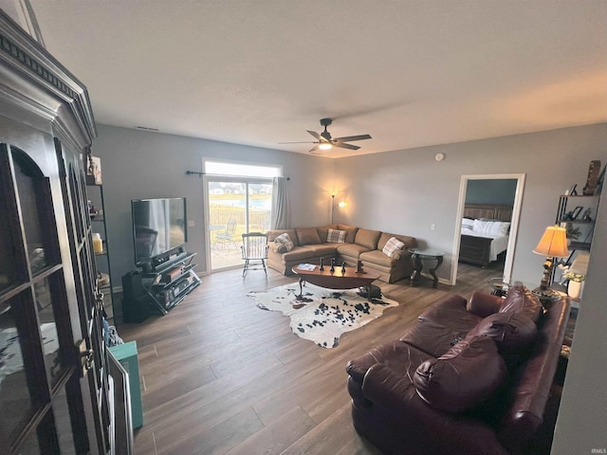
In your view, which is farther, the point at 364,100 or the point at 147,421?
the point at 364,100

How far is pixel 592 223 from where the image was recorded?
3.04m

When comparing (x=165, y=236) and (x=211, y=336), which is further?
(x=165, y=236)

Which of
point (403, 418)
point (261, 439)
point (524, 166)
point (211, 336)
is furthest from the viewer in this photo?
point (524, 166)

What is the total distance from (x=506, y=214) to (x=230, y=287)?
24.4 ft

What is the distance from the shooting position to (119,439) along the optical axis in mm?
1375

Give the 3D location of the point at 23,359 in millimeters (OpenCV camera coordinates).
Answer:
(-711, 335, 622)

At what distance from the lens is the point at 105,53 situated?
5.83 ft

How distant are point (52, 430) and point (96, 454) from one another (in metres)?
0.39

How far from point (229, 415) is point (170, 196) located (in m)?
3.72

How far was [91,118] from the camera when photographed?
141 centimetres

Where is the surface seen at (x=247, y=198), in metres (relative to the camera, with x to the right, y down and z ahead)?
(-1.26, -0.65, 5.50)

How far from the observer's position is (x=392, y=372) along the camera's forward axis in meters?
1.66

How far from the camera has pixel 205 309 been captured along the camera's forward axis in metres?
3.59

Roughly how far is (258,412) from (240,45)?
2743 millimetres

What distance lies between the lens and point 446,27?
1.44 m

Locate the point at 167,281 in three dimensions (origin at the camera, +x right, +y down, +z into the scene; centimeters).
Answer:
(-204, 80, 368)

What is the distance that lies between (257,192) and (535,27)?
4872mm

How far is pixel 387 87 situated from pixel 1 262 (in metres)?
2.63

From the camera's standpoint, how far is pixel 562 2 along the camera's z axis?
48.7 inches

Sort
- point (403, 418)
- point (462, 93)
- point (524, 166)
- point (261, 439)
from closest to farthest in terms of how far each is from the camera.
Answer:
point (403, 418)
point (261, 439)
point (462, 93)
point (524, 166)

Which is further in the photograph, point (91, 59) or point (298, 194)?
point (298, 194)

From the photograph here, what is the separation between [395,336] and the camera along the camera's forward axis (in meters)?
3.02
